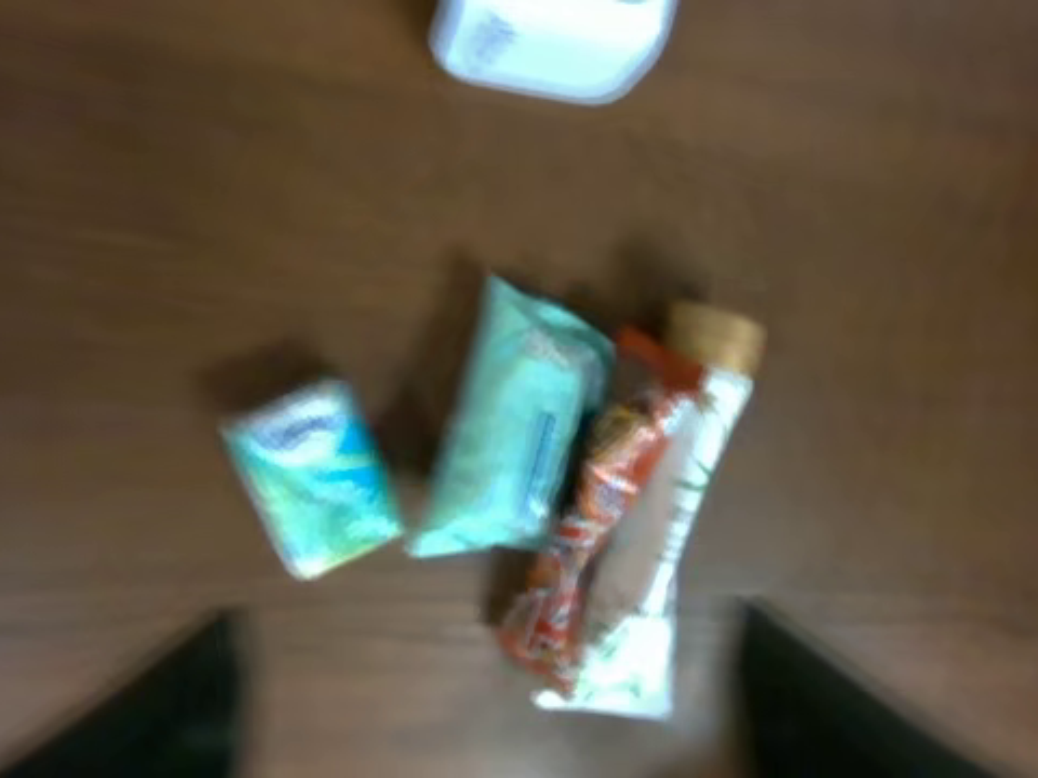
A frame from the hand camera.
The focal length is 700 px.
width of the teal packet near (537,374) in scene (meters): 0.056
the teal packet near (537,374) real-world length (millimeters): 120
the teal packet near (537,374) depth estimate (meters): 0.319
